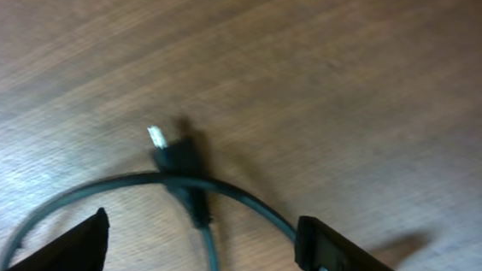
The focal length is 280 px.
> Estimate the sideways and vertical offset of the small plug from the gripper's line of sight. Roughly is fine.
14 mm to the left, then 0 mm up.
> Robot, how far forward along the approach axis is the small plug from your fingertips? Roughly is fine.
About 48 mm.
